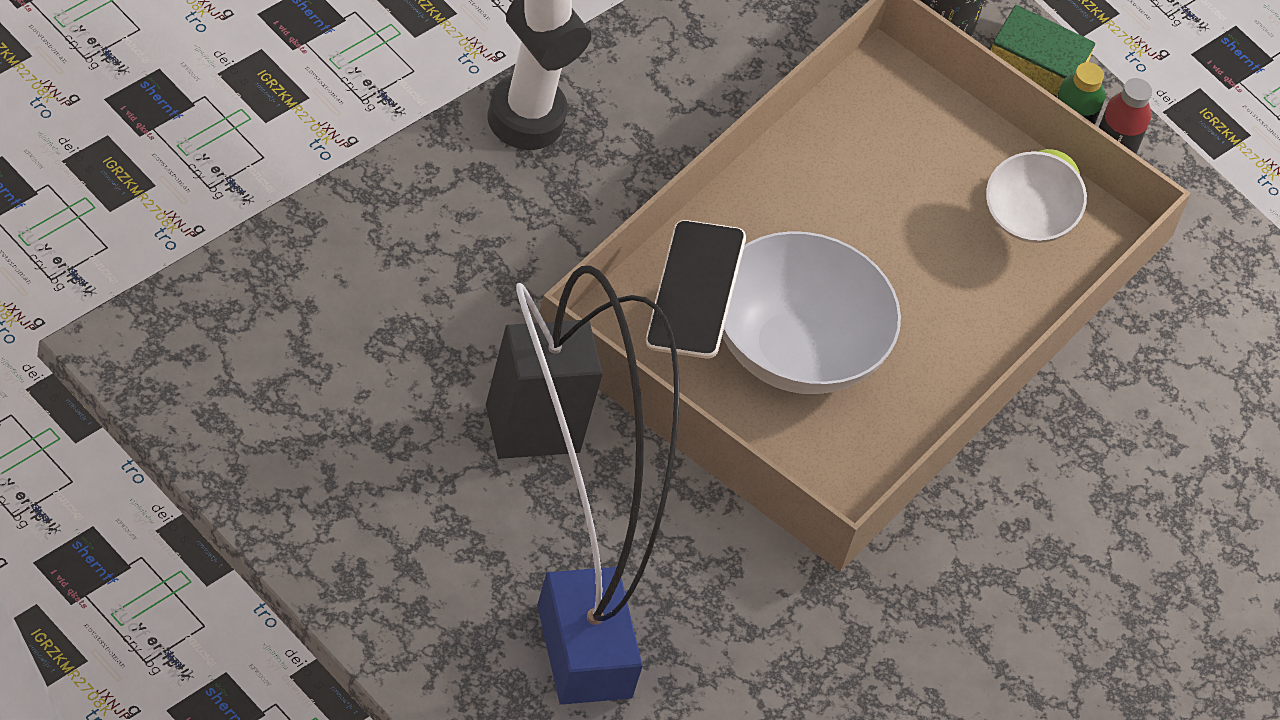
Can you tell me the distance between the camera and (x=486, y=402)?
4892 millimetres

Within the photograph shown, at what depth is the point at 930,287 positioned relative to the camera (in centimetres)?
508.3

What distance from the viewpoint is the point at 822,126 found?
5.186 meters

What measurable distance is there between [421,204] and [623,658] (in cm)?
61.1

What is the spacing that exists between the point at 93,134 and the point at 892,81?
129.4 cm

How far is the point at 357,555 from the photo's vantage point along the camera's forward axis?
4766 mm

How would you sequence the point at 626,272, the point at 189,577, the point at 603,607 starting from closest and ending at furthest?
the point at 603,607 → the point at 626,272 → the point at 189,577

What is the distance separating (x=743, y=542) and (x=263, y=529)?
48.0 cm

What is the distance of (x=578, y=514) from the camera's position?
4.840 m

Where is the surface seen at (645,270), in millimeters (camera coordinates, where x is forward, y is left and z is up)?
(5031, -6, 92)

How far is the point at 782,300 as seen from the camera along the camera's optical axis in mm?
5029

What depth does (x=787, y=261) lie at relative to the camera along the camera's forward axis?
502.4cm

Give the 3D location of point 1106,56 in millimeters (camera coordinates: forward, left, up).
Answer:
(6482, -620, 403)

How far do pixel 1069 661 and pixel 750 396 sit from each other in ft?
1.398

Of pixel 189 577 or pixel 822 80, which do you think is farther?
pixel 189 577

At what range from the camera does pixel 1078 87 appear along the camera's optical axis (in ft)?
16.950

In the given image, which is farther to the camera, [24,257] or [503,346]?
[24,257]
